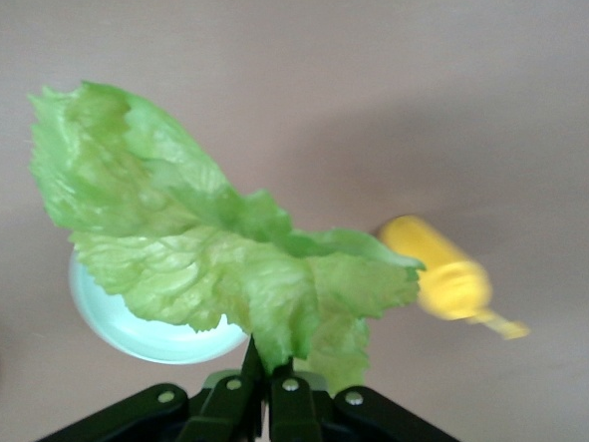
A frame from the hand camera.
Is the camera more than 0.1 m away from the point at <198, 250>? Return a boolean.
true
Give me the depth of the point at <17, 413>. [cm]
approx. 48.3 cm
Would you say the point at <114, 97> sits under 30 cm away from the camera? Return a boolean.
true
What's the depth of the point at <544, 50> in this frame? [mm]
approx. 383 mm
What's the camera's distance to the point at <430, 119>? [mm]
approx. 399 mm
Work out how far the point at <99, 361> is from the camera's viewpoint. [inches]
approx. 18.4 in
